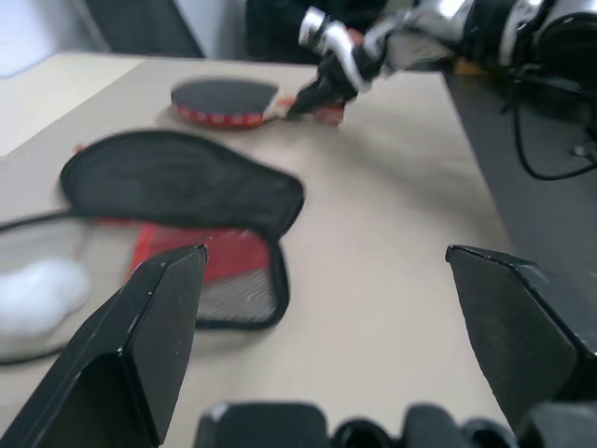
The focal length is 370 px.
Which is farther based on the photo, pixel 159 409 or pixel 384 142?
pixel 384 142

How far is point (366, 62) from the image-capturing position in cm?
44.5

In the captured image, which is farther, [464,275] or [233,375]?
[233,375]

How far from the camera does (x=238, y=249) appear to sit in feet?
1.026

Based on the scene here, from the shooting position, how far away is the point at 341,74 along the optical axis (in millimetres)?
462

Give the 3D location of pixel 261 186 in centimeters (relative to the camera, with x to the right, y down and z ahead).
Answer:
(-4.0, -4.1, 39.2)

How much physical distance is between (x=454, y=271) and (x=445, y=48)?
364 millimetres

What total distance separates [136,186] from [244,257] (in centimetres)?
15.5

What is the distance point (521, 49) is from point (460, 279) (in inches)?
13.55

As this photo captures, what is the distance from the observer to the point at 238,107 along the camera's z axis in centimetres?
52.3

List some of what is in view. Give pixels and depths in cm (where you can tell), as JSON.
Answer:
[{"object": "paddle", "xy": [223, 98]}, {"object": "case", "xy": [186, 182], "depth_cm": 39.0}]

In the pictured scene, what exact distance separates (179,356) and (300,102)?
18.39 inches

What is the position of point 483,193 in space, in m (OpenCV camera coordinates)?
(0.198, -0.034, 0.398)

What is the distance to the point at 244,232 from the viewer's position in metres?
0.326

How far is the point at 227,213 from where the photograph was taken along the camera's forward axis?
35.0 centimetres

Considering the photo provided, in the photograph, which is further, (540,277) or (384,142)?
(384,142)

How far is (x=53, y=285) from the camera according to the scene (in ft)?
0.816

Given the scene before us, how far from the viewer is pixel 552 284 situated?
2.73 inches
